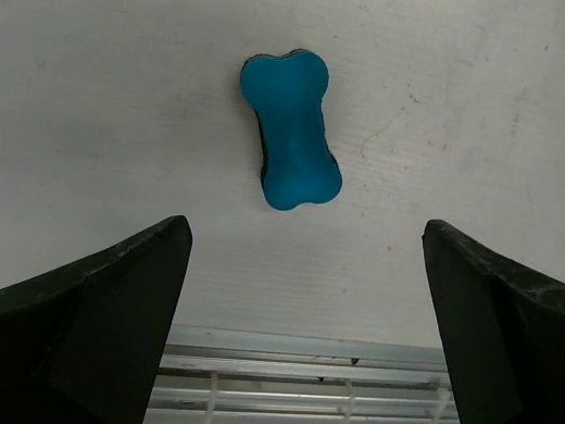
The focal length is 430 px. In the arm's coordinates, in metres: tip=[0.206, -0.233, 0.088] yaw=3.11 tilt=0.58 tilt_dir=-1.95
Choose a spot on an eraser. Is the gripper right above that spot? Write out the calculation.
Eraser: pixel (291, 129)
Going straight down, the gripper lands at: (283, 176)
Gap right in the picture ~ 0.004 m
Gap up in the picture ~ 0.022 m
Picture right, in the arm's axes = (cos(yaw), sin(yaw)) = (cos(3.11), sin(3.11)) = (-1.000, 0.032)
Picture up, in the arm's axes = (-sin(yaw), cos(yaw)) = (-0.032, -1.000)
Move = gap right * picture right + gap up * picture up = 0.004 * (-1.000, 0.032) + 0.022 * (-0.032, -1.000) = (-0.005, -0.022) m
Goal = tip + move = (0.206, -0.233) + (-0.005, -0.022) = (0.201, -0.255) m
Distance to move = sqrt((-0.005)**2 + (-0.022)**2) = 0.023 m
Lined up (within 0.02 m)? 0.023 >= 0.02, so no
